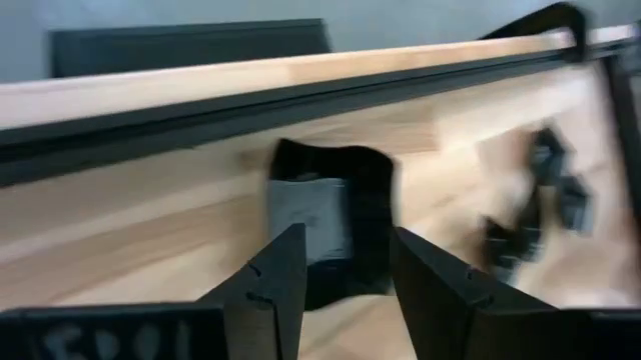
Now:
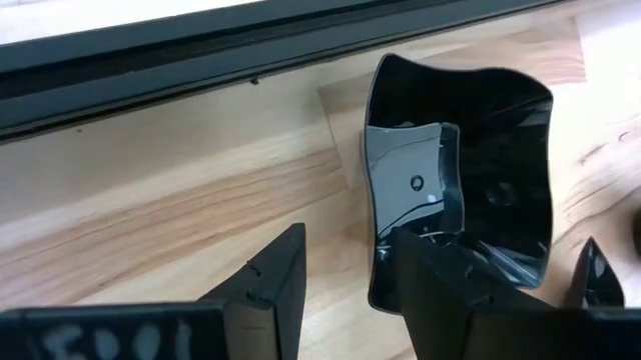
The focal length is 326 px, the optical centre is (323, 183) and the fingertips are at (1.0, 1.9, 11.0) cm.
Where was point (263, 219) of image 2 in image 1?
[192, 247]
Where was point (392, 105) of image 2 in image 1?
[288, 167]
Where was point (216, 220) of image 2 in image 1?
[157, 247]
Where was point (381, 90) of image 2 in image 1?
[280, 157]
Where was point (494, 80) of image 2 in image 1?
[357, 153]
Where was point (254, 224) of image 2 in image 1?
[185, 251]
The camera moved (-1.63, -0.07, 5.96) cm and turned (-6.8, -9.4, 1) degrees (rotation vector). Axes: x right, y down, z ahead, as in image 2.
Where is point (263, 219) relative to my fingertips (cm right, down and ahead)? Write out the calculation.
Match in image 1: (192, 247)
Lens distortion: small, but the parallax is too slight for a reliable depth
Depth by eye ≈ 12.5 cm
Right of the camera = (x - centre x) * depth / focal length = (263 - 323) * 12.5 / 326 = -2.3 cm
Down from the camera = (y - centre y) * depth / focal length = (219 - 183) * 12.5 / 326 = 1.4 cm
Offset = (right, down, depth) - fingertips = (-2.3, 1.4, 12.5) - (1.0, 1.9, 11.0) = (-3.3, -0.5, 1.5) cm
Between the fingers? no
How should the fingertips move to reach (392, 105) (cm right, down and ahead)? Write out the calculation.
Match in image 1: (288, 167)
Lens distortion: small
With the camera's turn undone = (288, 167) rotated by (6.8, 9.4, -1) degrees = (341, 128)
Parallax in x = 341 - 392 = -51 px
Pixels from centre = 341 - 323 = 18 px
Depth = (focal length * move right - pixels from centre * move ahead) / parallax = (326 * (-1.63) - 18 * 5.96) / (-51) = (-531.38 - 107.28) / (-51) = -638.66 / (-51) = 12.5 cm
Right of the camera = (x - centre x) * depth / focal length = (392 - 323) * 12.5 / 326 = 2.6 cm
Down from the camera = (y - centre y) * depth / focal length = (105 - 183) * 12.5 / 326 = -3.0 cm
Offset = (right, down, depth) - fingertips = (2.6, -3.0, 12.5) - (1.0, 1.9, 11.0) = (1.6, -4.9, 1.5) cm
Between the fingers? no
